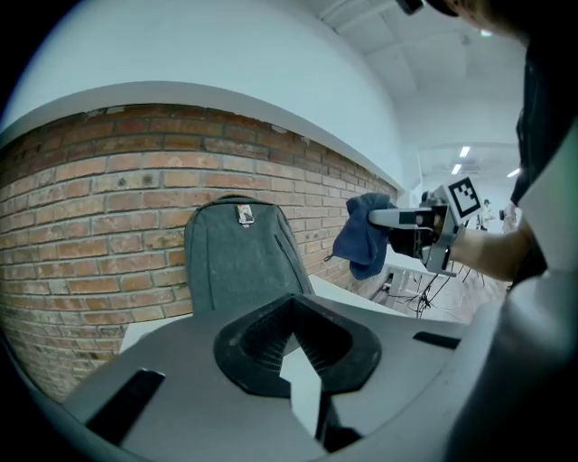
| point (293, 221) distance from lens | 0.597 m |
| lens-to-point (223, 189) distance | 0.410 m |
| point (290, 290) range from camera | 0.275 m |
